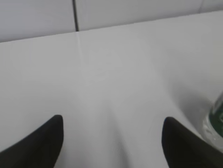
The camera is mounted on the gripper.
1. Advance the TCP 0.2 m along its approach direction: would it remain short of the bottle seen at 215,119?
No.
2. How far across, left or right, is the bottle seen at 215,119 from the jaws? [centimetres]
Right by 12.2 cm.
